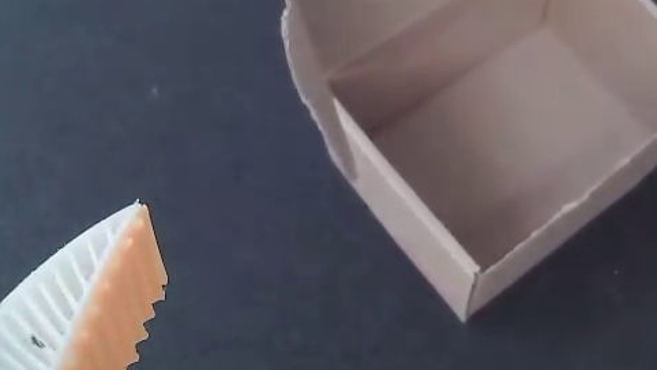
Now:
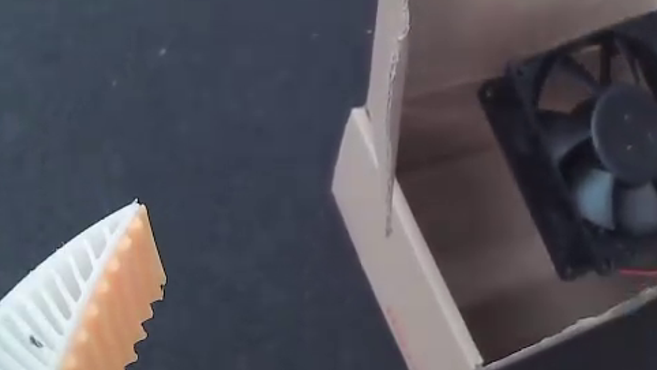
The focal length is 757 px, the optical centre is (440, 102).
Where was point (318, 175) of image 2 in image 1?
[315, 149]
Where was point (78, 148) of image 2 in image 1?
[105, 197]
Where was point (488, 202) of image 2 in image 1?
[474, 124]
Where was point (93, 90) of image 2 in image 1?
[103, 143]
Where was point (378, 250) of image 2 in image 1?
[376, 198]
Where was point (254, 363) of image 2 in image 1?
[304, 332]
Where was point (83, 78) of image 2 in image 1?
[92, 136]
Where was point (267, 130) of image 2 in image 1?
[261, 124]
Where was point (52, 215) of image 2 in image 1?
hidden
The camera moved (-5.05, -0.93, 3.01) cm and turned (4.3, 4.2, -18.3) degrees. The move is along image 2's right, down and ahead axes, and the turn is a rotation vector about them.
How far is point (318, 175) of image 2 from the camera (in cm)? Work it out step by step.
Same point in image 1: (315, 149)
Lens distortion: small
Corrected for the turn = (315, 149) rotated by (-4.3, -4.2, 18.3) degrees = (239, 155)
Disparity in x = 239 - 318 = -79 px
Pixels from centre = 239 - 440 = -201 px
Depth = (focal length · move right - pixels from centre · move ahead) / disparity = (757 · (-5.05) - (-201) · 3.01) / (-79) = (-3822.85 - (-605.01)) / (-79) = -3217.84 / (-79) = 40.7 cm
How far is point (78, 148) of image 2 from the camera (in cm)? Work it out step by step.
Same point in image 1: (105, 197)
Lens distortion: too large to triangulate
Estimated depth ≈ 37.7 cm
